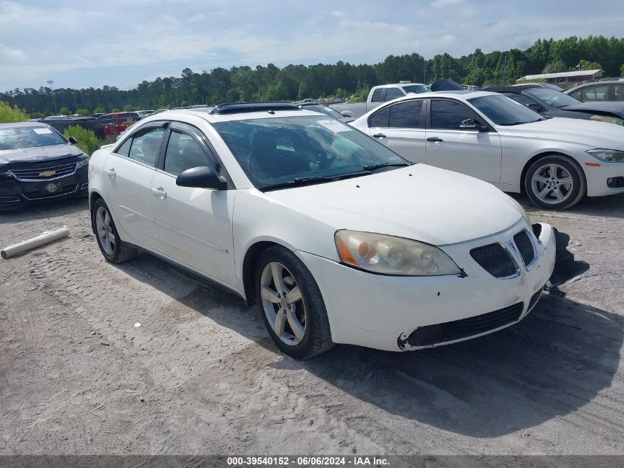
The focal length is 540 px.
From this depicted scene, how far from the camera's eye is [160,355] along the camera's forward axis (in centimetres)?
388

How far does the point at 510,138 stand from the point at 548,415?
518 cm

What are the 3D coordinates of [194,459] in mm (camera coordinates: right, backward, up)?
(-605, -2765, -1157)

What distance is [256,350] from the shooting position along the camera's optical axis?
382 cm

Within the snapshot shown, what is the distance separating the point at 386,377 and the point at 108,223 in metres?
3.82

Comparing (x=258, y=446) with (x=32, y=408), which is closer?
(x=258, y=446)

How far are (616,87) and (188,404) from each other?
13466 mm

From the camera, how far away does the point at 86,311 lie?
477 cm

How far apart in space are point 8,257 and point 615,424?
21.6ft

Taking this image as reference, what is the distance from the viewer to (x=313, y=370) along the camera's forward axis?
3.48 metres

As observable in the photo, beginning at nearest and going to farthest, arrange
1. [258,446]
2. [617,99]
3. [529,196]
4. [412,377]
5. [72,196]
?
1. [258,446]
2. [412,377]
3. [529,196]
4. [72,196]
5. [617,99]

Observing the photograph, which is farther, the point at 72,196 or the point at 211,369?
the point at 72,196

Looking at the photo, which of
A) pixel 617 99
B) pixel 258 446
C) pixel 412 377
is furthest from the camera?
pixel 617 99

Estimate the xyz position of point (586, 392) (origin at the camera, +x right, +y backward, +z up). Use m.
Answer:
(1.55, -3.03, -0.89)

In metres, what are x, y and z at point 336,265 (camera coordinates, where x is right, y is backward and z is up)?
(0.14, -3.13, -0.18)

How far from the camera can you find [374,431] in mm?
2834

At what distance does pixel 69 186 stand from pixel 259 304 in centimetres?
741

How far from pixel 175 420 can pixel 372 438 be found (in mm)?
1139

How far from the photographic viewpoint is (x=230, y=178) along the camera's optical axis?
3.96 m

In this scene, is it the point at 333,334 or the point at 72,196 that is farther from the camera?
the point at 72,196

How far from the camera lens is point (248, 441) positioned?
2.85 meters

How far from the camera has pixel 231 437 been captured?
9.51 feet

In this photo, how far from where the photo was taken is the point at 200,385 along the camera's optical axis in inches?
136
